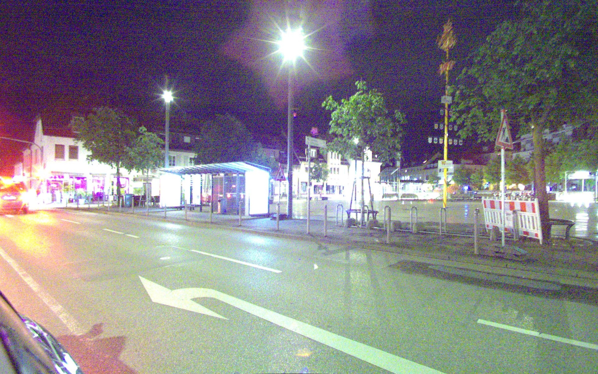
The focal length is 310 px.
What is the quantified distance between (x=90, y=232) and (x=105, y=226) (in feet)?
6.10

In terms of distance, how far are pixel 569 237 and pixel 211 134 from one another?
2892 cm

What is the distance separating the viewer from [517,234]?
8748mm

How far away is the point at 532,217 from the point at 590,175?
40468mm

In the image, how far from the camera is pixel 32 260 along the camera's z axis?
6.44 m

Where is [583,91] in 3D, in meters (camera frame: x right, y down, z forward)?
(7.03, -2.24, 7.55)

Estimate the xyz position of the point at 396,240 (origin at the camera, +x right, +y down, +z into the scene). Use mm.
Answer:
(2783, 1445, 8439)

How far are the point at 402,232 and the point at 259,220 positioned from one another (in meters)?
6.58

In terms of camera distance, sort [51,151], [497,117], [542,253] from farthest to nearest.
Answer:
[51,151]
[497,117]
[542,253]

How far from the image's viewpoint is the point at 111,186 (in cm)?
3427

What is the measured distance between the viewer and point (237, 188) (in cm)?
1695

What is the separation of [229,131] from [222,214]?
1809 cm

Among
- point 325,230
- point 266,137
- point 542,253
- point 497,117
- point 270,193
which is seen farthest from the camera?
point 266,137

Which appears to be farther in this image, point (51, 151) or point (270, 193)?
point (51, 151)

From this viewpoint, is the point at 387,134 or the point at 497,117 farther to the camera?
the point at 387,134

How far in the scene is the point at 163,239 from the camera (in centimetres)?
899

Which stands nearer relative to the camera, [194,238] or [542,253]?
[542,253]

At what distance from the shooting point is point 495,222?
9216 millimetres

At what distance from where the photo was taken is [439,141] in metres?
22.9

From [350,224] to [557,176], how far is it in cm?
5256

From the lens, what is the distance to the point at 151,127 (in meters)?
40.3

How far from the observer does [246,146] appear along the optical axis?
35452 millimetres

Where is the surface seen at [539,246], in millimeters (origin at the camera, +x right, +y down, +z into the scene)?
(5696, 1377, 7231)
